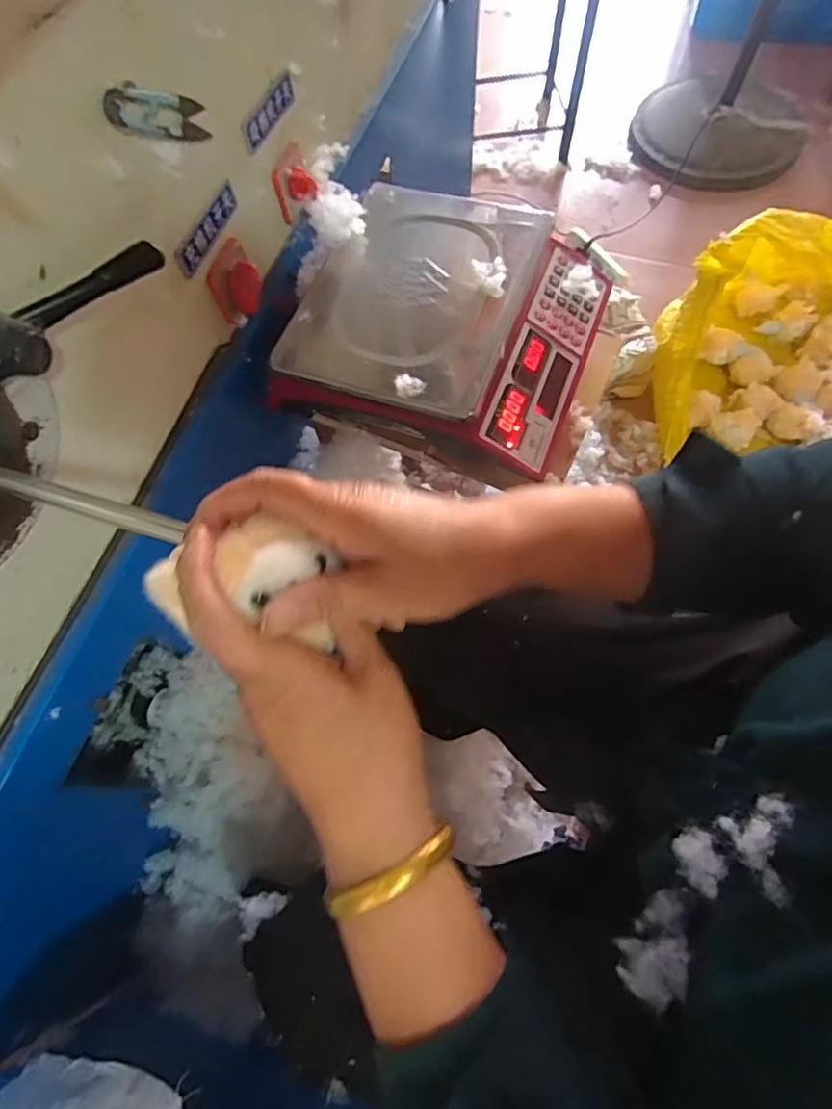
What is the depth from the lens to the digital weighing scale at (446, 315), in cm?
64.5
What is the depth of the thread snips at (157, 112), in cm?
43.2
